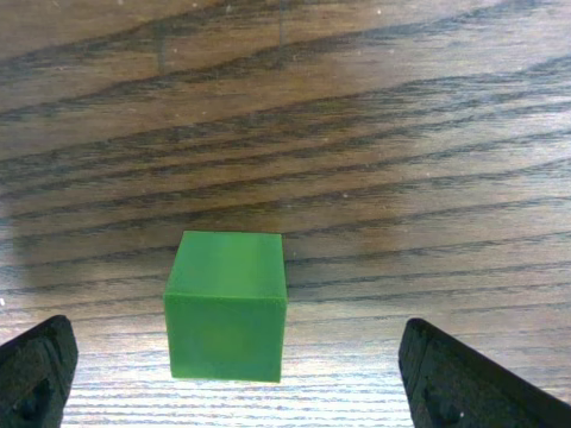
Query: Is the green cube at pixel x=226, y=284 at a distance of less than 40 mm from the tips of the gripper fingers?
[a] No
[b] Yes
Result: [b]
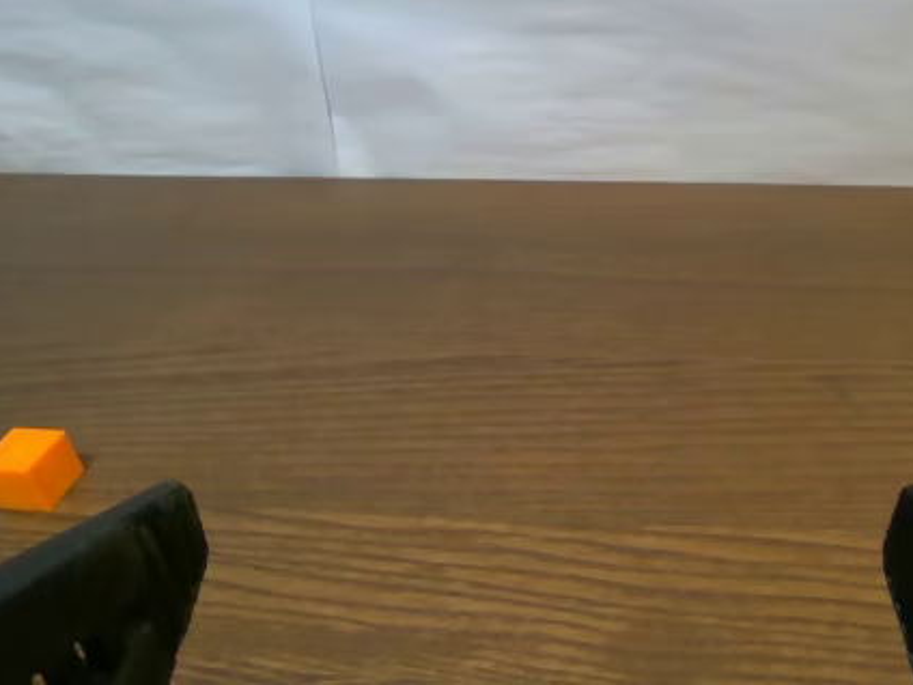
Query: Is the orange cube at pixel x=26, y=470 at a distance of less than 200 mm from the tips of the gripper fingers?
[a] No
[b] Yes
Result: [a]
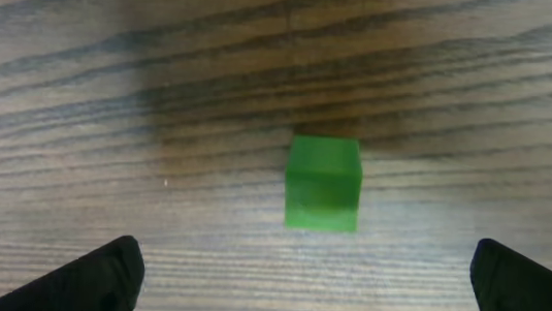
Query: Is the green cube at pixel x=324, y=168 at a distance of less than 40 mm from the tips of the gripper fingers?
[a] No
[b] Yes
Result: [b]
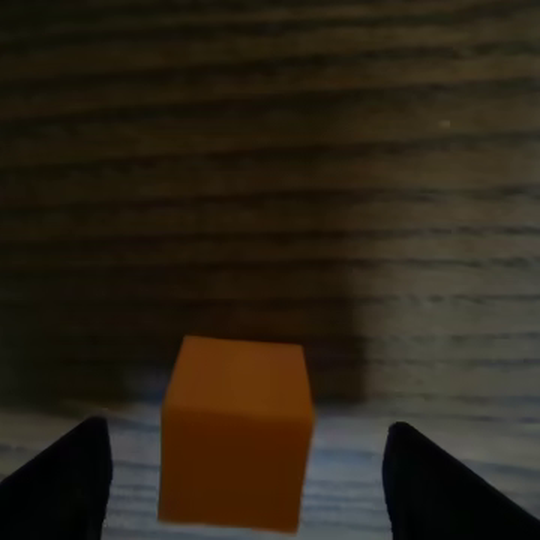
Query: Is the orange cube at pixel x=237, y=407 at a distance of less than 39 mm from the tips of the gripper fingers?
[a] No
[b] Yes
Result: [b]
